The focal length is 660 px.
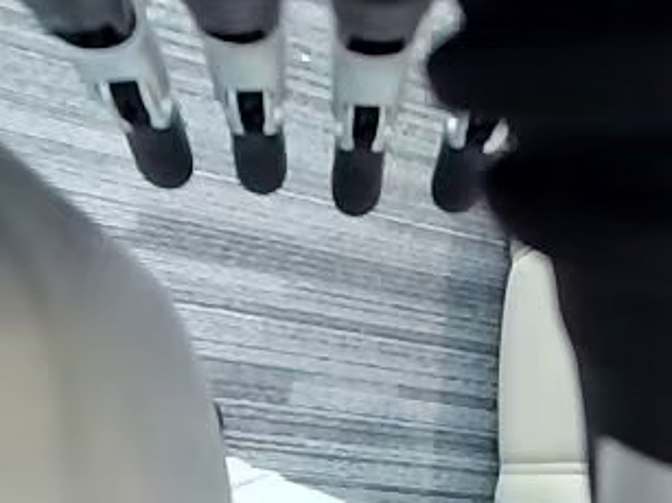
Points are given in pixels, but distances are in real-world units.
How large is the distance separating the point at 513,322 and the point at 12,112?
45.4 cm

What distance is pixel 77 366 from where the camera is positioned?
7.3cm

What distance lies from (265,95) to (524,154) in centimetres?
11.3

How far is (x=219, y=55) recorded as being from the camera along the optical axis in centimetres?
14.6

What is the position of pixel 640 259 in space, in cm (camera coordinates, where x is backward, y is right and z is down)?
(-4.9, 2.3, 0.1)

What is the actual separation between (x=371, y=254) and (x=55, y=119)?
287mm

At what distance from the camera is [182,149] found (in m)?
0.17

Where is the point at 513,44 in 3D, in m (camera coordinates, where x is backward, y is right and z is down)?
(-0.052, 0.013, -0.015)

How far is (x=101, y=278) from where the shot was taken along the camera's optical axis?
0.268 ft

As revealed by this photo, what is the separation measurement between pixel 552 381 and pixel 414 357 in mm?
135

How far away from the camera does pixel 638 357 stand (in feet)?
0.17

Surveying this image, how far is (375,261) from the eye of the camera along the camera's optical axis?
619mm

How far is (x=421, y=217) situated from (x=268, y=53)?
51.2cm

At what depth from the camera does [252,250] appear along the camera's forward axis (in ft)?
1.92

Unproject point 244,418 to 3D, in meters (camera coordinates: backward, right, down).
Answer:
(-0.534, -0.077, 0.139)

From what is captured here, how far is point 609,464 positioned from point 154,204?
54.6 cm

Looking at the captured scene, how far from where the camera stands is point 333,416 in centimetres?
55.9

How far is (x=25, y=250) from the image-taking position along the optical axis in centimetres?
7.3
